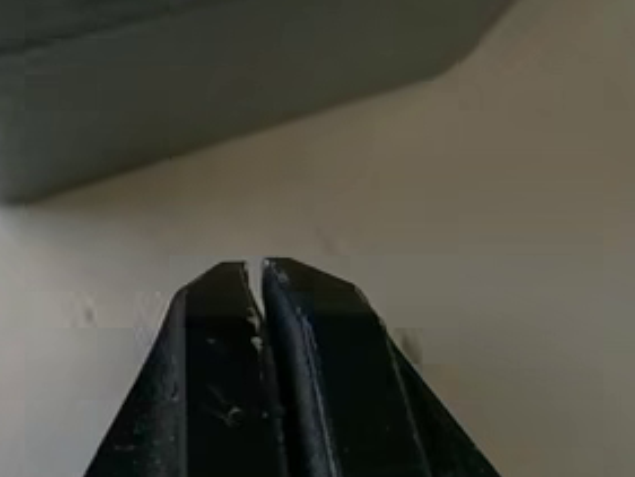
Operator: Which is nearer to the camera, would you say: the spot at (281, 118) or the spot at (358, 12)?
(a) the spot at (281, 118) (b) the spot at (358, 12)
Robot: b
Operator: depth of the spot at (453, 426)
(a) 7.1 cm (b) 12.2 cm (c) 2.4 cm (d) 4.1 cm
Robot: a
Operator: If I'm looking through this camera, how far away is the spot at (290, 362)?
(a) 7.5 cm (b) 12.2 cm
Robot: a
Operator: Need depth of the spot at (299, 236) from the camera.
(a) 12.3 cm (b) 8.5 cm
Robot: a
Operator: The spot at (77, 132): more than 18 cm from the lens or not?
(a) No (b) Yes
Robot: a
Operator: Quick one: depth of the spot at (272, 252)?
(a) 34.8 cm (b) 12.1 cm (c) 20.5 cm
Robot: b
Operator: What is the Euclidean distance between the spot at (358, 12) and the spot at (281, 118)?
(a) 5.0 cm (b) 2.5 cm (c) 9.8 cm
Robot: b
